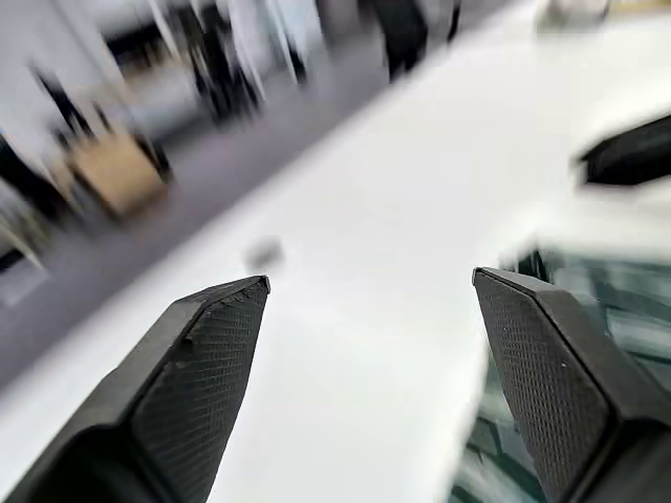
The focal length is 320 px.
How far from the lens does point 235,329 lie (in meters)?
0.080

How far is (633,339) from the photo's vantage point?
0.678 ft

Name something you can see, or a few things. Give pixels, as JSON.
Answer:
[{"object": "striped cloth", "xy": [489, 444]}]

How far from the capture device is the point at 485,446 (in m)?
0.195

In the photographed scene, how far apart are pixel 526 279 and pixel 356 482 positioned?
184 mm

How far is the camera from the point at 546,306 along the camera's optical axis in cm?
6.6

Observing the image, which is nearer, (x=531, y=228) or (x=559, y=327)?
(x=559, y=327)

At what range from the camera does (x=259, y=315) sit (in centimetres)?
9.5

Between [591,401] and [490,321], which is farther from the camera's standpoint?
[490,321]

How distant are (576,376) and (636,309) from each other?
23.3 centimetres

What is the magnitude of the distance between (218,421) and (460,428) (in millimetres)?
186

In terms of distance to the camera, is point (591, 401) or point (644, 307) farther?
point (644, 307)

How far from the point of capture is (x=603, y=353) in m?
0.055

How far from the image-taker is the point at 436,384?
230 millimetres

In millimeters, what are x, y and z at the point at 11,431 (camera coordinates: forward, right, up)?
(325, -352, -171)

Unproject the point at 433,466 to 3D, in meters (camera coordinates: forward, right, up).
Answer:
(0.196, 0.055, -0.122)

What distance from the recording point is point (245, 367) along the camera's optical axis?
84mm
